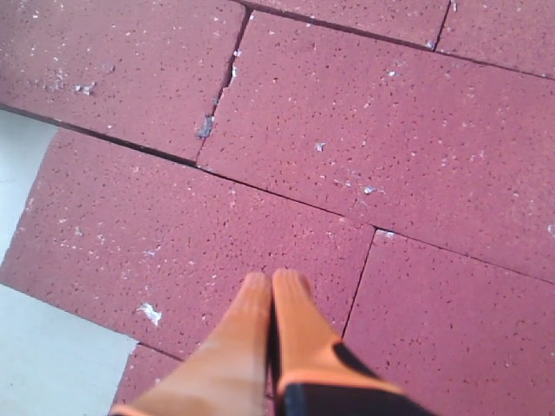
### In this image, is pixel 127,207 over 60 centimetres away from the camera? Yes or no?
no

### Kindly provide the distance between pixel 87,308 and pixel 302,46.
They're about 23.0 centimetres apart.

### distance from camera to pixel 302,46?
29.4 centimetres.

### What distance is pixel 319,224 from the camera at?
27.4 centimetres from the camera.

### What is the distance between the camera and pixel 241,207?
It's 28.4 centimetres away.

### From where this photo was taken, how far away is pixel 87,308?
Pixel 87,308 sits about 29.1 centimetres away.

